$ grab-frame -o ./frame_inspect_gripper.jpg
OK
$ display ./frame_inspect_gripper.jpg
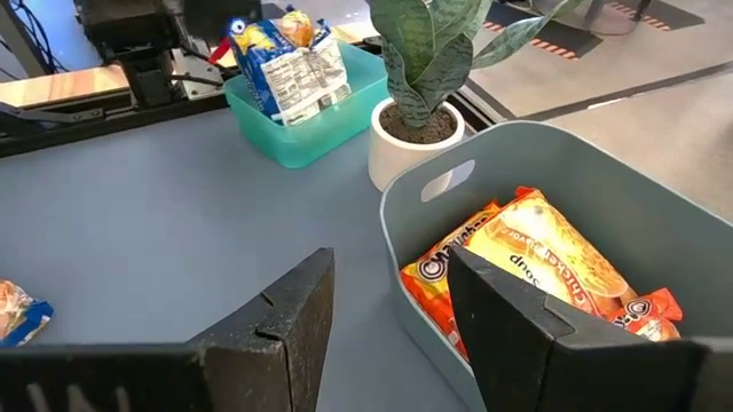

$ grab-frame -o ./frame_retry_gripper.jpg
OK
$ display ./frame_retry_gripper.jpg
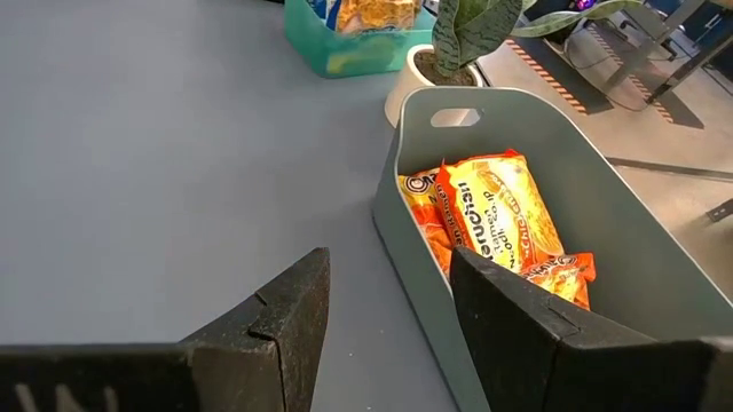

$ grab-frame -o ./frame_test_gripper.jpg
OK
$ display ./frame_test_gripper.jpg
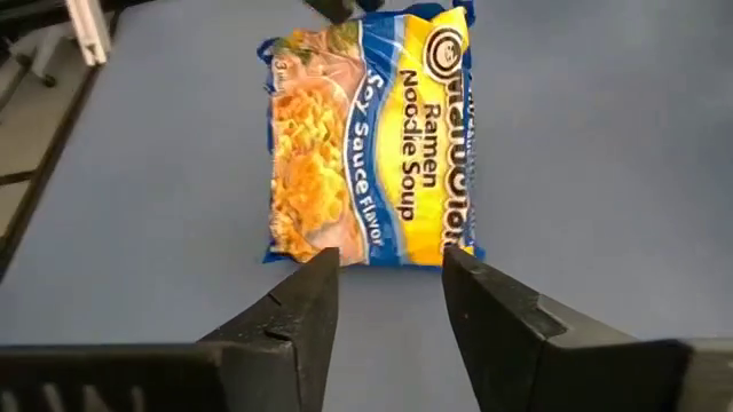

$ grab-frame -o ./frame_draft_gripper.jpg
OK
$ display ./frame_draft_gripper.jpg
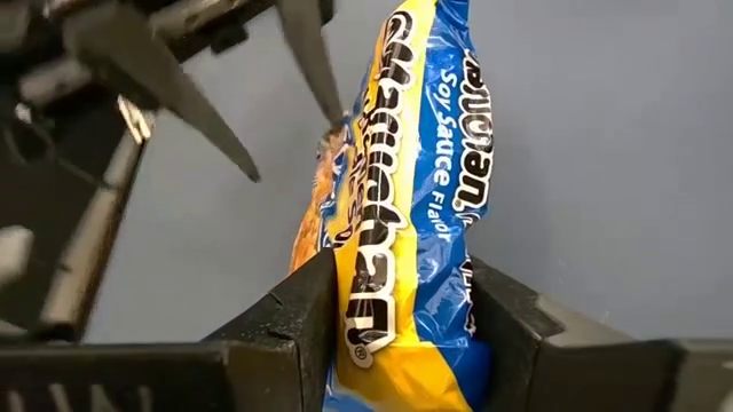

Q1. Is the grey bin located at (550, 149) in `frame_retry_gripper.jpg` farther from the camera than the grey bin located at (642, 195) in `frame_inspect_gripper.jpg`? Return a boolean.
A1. true

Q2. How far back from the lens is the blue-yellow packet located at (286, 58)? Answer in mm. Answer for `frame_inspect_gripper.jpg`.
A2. around 404 mm

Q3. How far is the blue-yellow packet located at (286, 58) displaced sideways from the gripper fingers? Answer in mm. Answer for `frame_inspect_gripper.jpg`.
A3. 95 mm left

